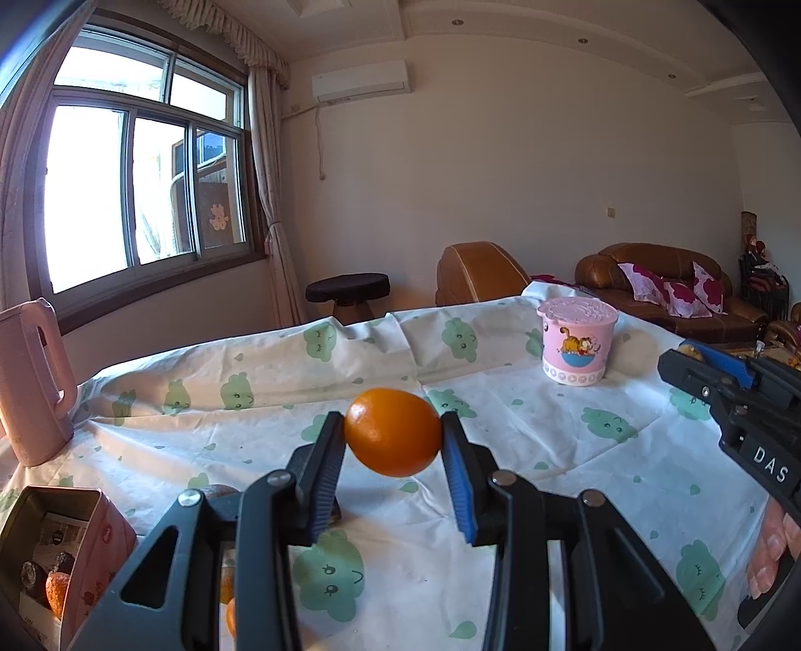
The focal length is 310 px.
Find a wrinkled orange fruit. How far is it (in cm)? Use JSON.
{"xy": [393, 430], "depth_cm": 10.3}
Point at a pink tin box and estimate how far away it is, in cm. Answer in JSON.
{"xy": [576, 324], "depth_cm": 28.3}
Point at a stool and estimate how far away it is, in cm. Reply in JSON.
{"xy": [351, 290], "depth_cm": 198.6}
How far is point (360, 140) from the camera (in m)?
2.090
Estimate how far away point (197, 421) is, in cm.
29.6
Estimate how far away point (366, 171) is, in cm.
218.5
